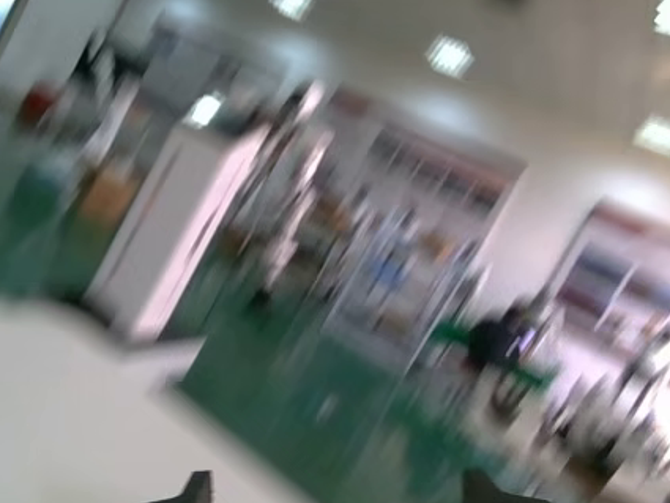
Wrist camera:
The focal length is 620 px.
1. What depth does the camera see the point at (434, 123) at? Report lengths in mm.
Roughly 6758 mm from the viewpoint.
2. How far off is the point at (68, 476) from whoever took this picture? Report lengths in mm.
Roughly 582 mm from the viewpoint.
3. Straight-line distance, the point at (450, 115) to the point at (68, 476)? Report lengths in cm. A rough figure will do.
That's roughly 655 cm.
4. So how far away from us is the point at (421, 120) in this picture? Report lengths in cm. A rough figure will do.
Close to 678 cm.
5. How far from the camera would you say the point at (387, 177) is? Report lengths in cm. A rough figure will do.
About 675 cm.
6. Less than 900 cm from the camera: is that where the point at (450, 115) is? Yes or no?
yes
